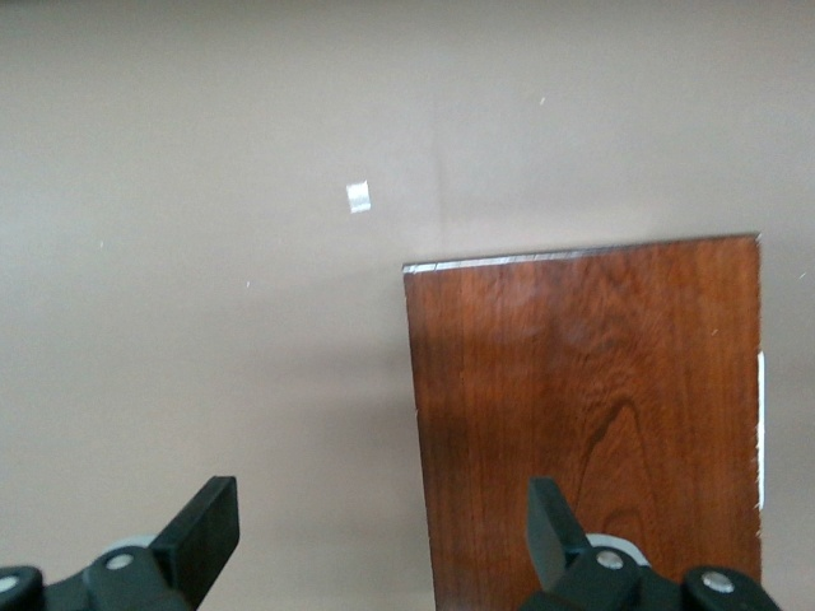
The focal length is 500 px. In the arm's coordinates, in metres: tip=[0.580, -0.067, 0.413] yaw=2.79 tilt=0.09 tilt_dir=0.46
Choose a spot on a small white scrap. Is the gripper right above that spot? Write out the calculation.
Small white scrap: pixel (358, 191)
Where the gripper would land: (415, 351)
Gap right in the picture ≈ -0.074 m
Gap up in the picture ≈ 0.136 m
Picture right, in the arm's axes = (cos(yaw), sin(yaw)) = (cos(2.79), sin(2.79)) = (-0.939, 0.344)
Picture up, in the arm's axes = (-sin(yaw), cos(yaw)) = (-0.344, -0.939)
Move = gap right × picture right + gap up × picture up = -0.074 × (-0.939, 0.344) + 0.136 × (-0.344, -0.939) = (0.023, -0.153) m
Target = tip + move = (0.580, -0.067) + (0.023, -0.153) = (0.603, -0.220) m
Length of the move = √(0.023² + (-0.153)²) = 0.155 m
Lined up (within 0.02 m)? 0.155 ≥ 0.02, so no
